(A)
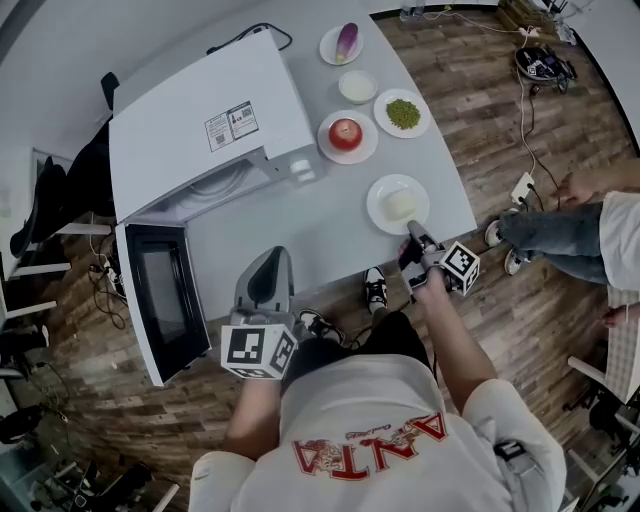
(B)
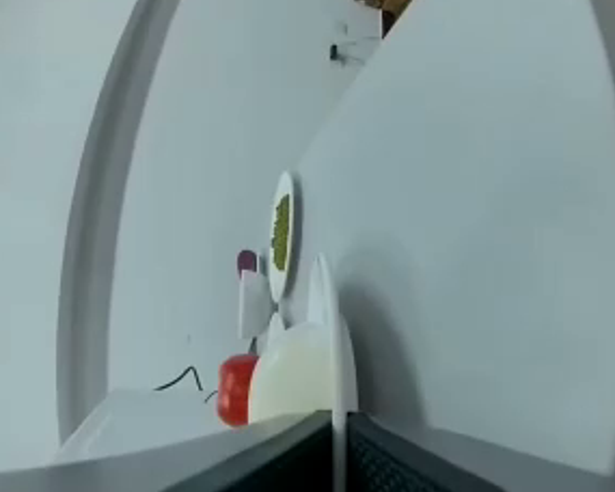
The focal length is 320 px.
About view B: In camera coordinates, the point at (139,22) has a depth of 1.4 m.
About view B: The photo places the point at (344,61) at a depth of 1.7 m.
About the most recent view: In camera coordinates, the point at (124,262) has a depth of 1.3 m.
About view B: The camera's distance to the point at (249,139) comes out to 1.5 m.
